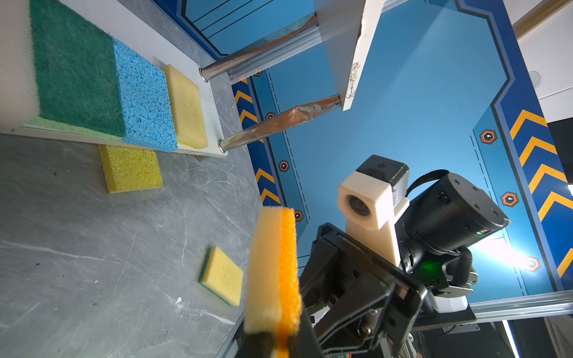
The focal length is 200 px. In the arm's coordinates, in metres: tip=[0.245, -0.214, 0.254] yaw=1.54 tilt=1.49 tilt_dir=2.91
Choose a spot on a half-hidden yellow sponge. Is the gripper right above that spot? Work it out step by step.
Half-hidden yellow sponge: pixel (130, 166)
Spot straight below the gripper: left of the picture
Error right in the picture ≈ -0.013 m, ignoring height (the point only appears right of the landing spot because of the viewpoint)
Error up in the picture ≈ 0.193 m
Picture right, in the arm's axes = (cos(yaw), sin(yaw)) = (cos(1.54), sin(1.54)) = (0.031, 1.000)
Picture up, in the arm's axes = (-sin(yaw), cos(yaw)) = (-1.000, 0.031)
Move = error right × picture right + error up × picture up = -0.013 × (0.031, 1.000) + 0.193 × (-1.000, 0.031) = (-0.193, -0.007) m
Target = tip + move = (0.245, -0.214) + (-0.193, -0.007) = (0.052, -0.221) m
Length of the move = √((-0.193)² + (-0.007)²) = 0.193 m
Lined up (within 0.02 m)? 0.193 ≥ 0.02, so no
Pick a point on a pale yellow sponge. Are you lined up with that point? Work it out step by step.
Pale yellow sponge: pixel (183, 90)
Spot straight below the gripper: left of the picture
Error right in the picture ≈ -0.050 m, ignoring height (the point only appears right of the landing spot because of the viewpoint)
Error up in the picture ≈ 0.307 m
Picture right, in the arm's axes = (cos(yaw), sin(yaw)) = (cos(1.54), sin(1.54)) = (0.031, 1.000)
Picture up, in the arm's axes = (-sin(yaw), cos(yaw)) = (-1.000, 0.031)
Move = error right × picture right + error up × picture up = -0.050 × (0.031, 1.000) + 0.307 × (-1.000, 0.031) = (-0.309, -0.040) m
Target = tip + move = (0.245, -0.214) + (-0.309, -0.040) = (-0.064, -0.254) m
Length of the move = √((-0.309)² + (-0.040)²) = 0.312 m
Lined up (within 0.02 m)? 0.312 ≥ 0.02, so no
